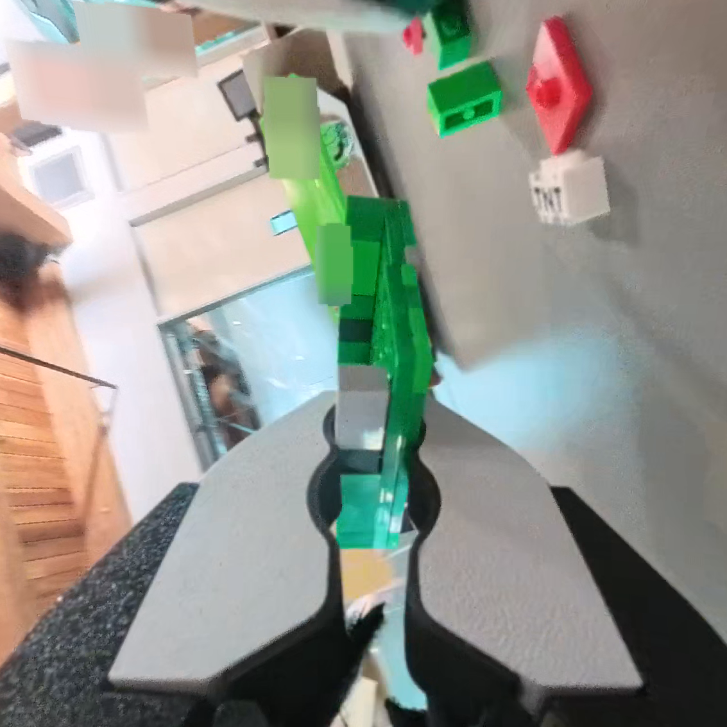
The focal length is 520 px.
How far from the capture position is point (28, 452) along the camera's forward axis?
381.5 centimetres

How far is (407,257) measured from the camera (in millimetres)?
122

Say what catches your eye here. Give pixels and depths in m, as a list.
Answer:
- red plate [556, 86]: 0.102 m
- white printed brick [570, 190]: 0.100 m

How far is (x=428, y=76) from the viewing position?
0.666 ft

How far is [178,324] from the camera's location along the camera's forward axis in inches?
177.77

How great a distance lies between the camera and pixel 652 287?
0.312ft

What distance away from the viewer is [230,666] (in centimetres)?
6.0

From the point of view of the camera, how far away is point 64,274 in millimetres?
4650

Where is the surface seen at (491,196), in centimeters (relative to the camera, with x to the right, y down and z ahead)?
(4.1, -5.1, 17.3)

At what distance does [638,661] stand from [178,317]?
4664 mm

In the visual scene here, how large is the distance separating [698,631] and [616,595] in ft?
0.03

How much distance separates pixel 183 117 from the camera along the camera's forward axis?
486.1cm

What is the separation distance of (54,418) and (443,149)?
478.8cm

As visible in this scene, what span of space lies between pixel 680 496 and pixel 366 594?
1.66 m

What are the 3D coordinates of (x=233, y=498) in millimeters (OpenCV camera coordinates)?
(-23, 25, 89)
